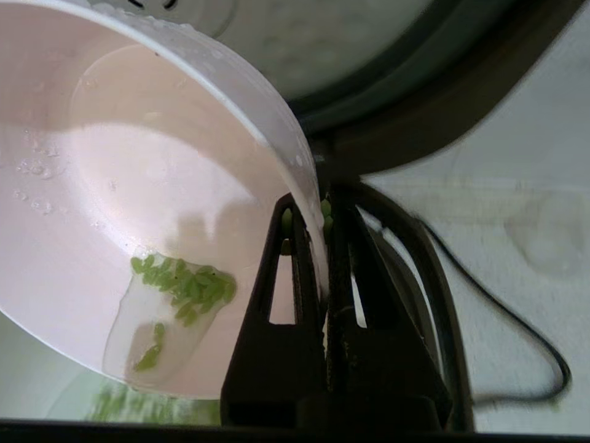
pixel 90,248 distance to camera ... 0.188 m
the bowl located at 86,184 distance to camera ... 0.179 m
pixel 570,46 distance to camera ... 0.292 m
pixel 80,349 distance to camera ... 0.174 m
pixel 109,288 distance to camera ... 0.190 m
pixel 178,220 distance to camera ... 0.181 m
